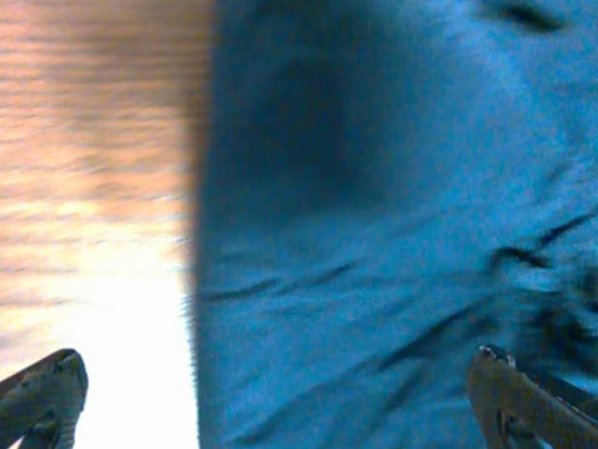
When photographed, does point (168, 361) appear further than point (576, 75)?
No

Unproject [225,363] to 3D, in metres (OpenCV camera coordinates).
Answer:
(-0.038, 0.070, 0.203)

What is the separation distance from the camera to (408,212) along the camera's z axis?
0.720ft

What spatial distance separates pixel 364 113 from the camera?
20.8 centimetres

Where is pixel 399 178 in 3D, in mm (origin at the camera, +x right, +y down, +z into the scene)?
(52, -24, 217)

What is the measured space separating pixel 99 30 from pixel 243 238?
0.113m

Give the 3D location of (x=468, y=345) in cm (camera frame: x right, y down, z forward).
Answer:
(9.4, 6.8, 23.1)

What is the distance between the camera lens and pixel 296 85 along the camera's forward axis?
198 mm

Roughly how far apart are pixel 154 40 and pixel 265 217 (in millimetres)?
95

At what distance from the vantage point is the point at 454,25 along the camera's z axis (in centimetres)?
21.6

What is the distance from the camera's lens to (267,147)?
0.197 metres

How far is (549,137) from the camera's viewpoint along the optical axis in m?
0.239

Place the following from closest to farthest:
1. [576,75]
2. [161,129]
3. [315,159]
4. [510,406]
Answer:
[510,406] → [161,129] → [315,159] → [576,75]

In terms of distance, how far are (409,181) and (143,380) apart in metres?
0.168

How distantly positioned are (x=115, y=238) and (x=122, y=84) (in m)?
0.070

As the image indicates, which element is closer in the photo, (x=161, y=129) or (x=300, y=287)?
(x=161, y=129)

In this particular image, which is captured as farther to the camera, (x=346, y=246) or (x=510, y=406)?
(x=346, y=246)

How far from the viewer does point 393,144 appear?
0.702 ft

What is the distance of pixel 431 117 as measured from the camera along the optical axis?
21.8cm

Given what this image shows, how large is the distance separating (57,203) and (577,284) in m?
0.287

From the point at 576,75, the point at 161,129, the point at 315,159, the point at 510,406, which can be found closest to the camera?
the point at 510,406

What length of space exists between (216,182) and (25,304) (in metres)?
0.102

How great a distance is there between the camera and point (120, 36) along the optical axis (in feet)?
0.577
